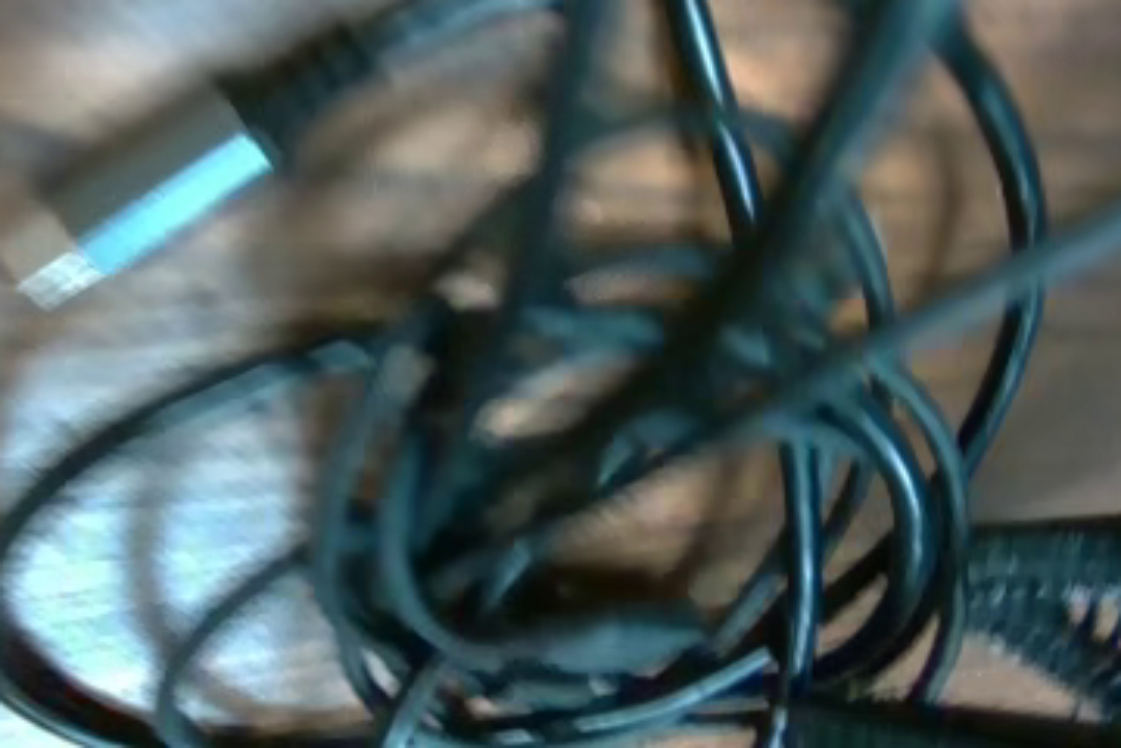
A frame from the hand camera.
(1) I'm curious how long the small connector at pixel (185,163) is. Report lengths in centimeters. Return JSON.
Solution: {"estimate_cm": 2.9}
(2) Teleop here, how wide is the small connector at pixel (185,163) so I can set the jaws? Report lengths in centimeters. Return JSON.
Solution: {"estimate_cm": 1.1}
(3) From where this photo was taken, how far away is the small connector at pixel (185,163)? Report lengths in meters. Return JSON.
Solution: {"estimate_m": 0.104}
